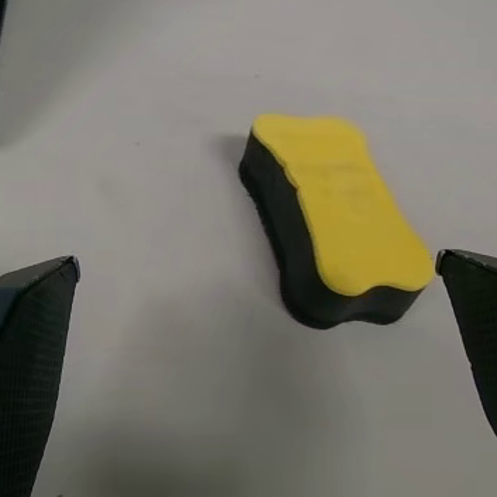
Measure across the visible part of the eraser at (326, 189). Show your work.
Real size ≈ 6.6 cm
Edge pixels: (301, 117), (373, 323)
Size in the image = √((373 − 301)² + (323 − 117)²) = 218 px
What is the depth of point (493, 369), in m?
0.09
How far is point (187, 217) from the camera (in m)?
0.17
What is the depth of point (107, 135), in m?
0.18
